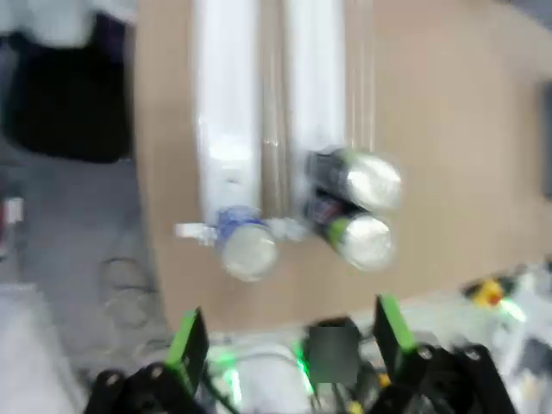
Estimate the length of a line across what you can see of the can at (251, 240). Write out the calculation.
Actual span ≈ 4.8 cm
Endpoints: (220, 252), (272, 233)
Apparent span = √((272 − 220)² + (252 − 233)²) = 55 px
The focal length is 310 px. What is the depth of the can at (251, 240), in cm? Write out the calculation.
Distance from the camera = focal length × actual span ÷ apparent span = 310 × 4.8 ÷ 55 = 27.1 cm
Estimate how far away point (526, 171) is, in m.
0.529
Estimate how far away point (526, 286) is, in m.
0.755
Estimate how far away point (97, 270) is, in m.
1.229
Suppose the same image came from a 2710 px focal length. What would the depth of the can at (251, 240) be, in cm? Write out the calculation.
Distance from the camera = focal length × actual span ÷ apparent span = 2710 × 4.8 ÷ 55 = 236.5 cm
